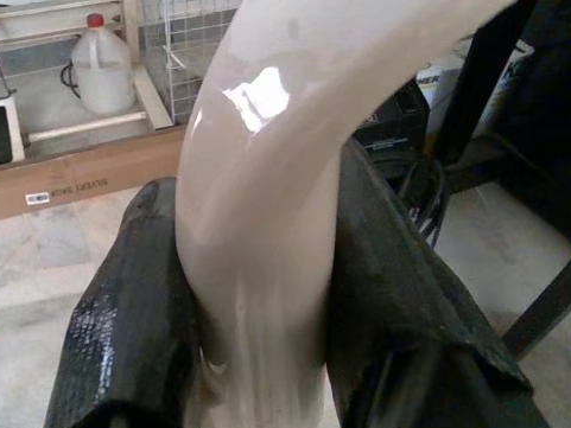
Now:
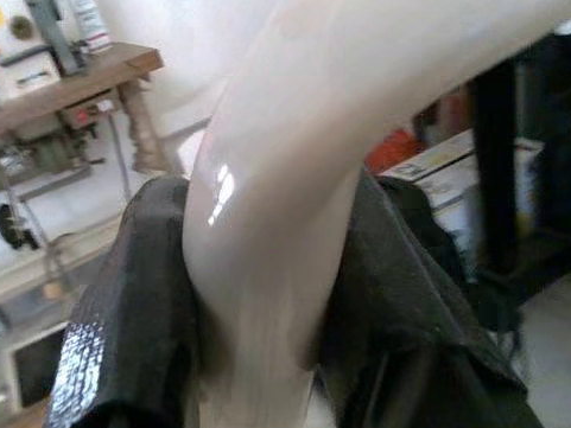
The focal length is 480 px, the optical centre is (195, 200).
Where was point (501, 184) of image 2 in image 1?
[486, 72]
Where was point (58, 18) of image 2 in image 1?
out of view
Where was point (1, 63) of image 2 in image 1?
out of view
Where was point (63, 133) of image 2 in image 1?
out of view
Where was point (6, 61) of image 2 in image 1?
out of view
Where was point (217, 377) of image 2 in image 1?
on the gripper
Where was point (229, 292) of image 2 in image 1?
on the gripper
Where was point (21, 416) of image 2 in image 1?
out of view
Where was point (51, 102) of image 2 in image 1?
out of view
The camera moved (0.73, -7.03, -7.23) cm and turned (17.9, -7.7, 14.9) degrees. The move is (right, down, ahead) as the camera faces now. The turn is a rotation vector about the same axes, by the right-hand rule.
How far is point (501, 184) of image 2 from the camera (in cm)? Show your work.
Match in image 1: (486, 72)
Lens distortion: small
Corrected for the turn = (486, 72) rotated by (-17.9, 7.7, -14.9) degrees = (535, 139)
Shift in y = 139 - 184 = -45 px
Pixels from centre = 139 - 200 = -61 px
Depth = (focal length * move down - pixels from centre * move ahead) / shift = (480 * (-7.03) - (-61) * (-7.23)) / (-45) = (-3374.4 - 441.03) / (-45) = -3815.43 / (-45) = 84.8 cm
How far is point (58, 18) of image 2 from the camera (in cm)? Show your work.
Match in image 1: out of view, so can't triangulate
Estimated depth ≈ 96.0 cm
